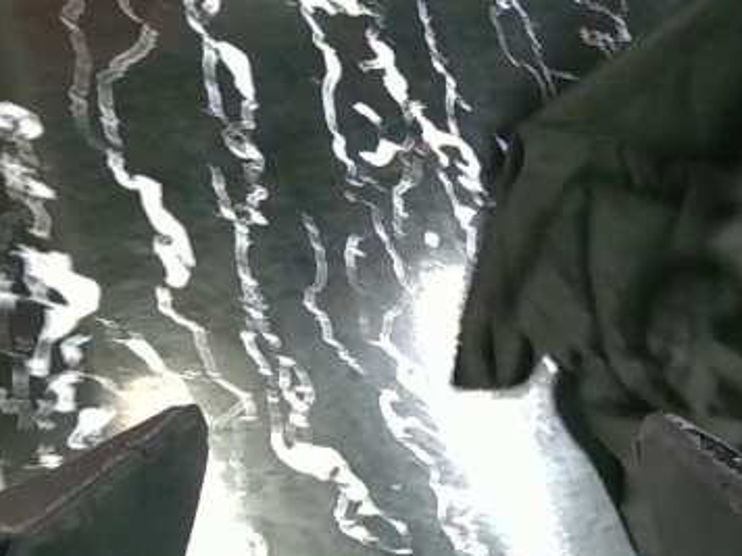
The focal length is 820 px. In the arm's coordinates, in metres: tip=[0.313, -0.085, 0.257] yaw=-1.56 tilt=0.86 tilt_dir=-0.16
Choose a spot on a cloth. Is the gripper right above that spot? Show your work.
Cloth: pixel (718, 242)
Going straight down, the gripper lands at: (323, 352)
Offset right in the image: about 0.183 m
Offset up in the image: about 0.055 m
Image right, in the arm's axes = (cos(yaw), sin(yaw)) = (cos(-1.56), sin(-1.56)) = (0.011, -1.000)
Image up, in the arm's axes = (-sin(yaw), cos(yaw)) = (1.000, 0.011)
Move = offset right * image right + offset up * image up = 0.183 * (0.011, -1.000) + 0.055 * (1.000, 0.011) = (0.057, -0.182) m
Goal = tip + move = (0.313, -0.085) + (0.057, -0.182) = (0.370, -0.267) m
Distance to move = sqrt(0.057^2 + (-0.182)^2) = 0.191 m
Lined up (within 0.02 m)? 0.191 >= 0.02, so no
